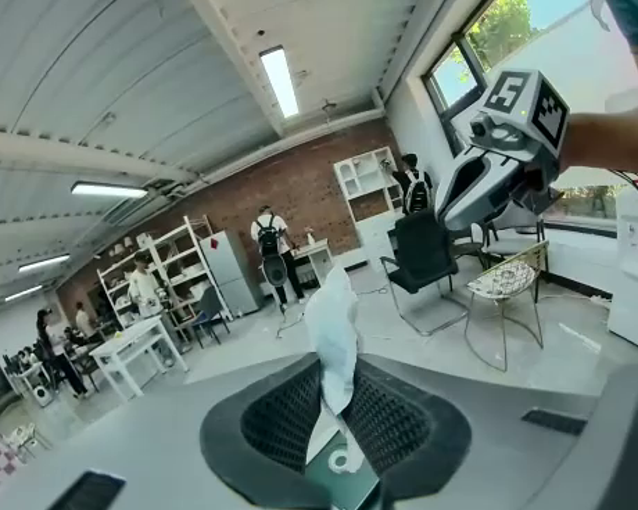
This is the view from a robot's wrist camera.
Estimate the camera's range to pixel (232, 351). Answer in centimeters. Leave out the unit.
280.4
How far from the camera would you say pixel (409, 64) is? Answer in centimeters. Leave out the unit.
236.5
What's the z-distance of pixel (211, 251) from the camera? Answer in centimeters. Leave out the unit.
384.1
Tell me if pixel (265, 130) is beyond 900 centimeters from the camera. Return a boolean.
False
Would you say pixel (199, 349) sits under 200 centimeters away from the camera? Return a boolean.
False
